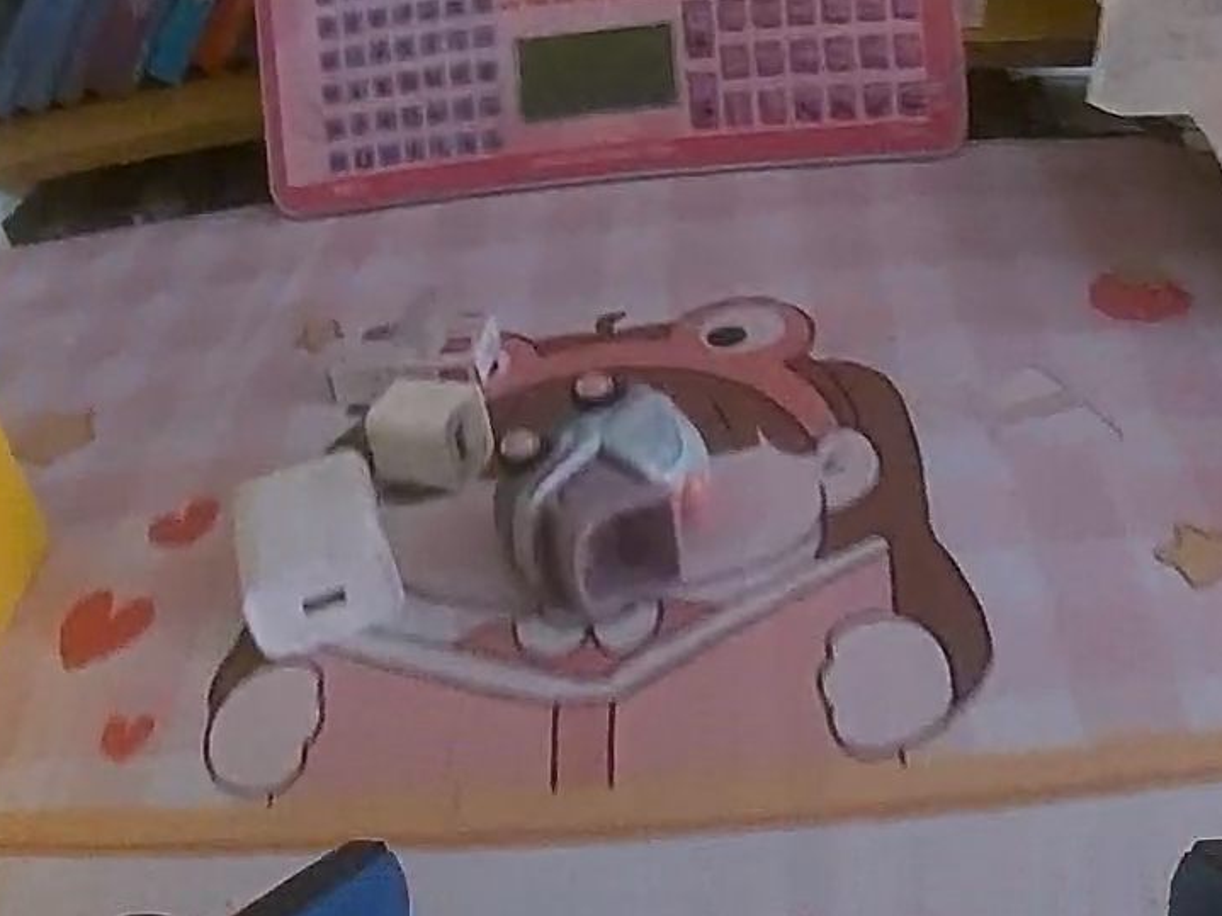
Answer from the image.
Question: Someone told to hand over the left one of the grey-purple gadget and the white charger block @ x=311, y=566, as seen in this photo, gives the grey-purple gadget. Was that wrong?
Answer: yes

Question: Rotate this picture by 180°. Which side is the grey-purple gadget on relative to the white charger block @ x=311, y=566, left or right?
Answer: left

